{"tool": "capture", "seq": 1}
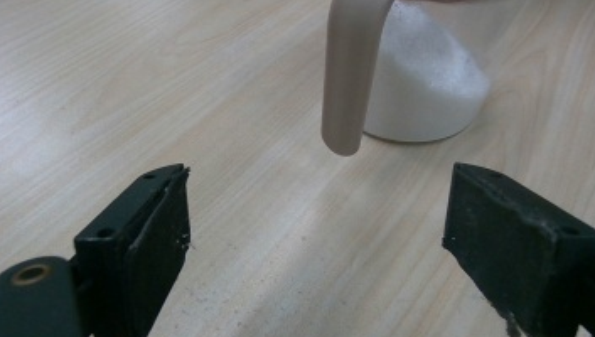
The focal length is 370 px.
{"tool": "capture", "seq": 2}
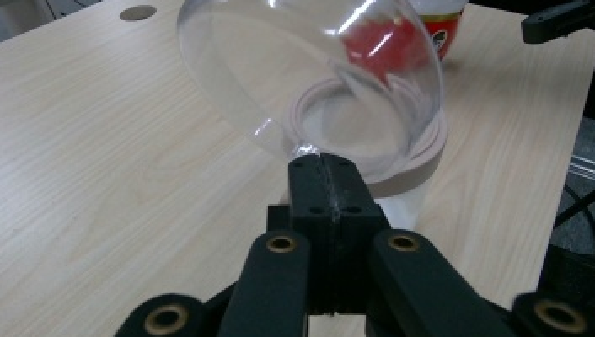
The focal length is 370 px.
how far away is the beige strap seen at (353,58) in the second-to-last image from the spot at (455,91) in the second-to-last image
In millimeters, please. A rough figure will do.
Around 71mm.
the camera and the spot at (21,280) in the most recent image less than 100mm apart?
No.
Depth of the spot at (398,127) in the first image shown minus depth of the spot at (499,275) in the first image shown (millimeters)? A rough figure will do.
Around 98mm.
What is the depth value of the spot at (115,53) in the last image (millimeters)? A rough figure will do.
Around 411mm.
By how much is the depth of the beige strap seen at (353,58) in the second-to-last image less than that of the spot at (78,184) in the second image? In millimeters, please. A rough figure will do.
158mm.
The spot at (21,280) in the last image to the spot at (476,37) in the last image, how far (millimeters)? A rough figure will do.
Around 477mm.
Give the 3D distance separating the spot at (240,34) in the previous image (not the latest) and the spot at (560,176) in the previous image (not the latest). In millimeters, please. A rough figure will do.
Around 205mm.
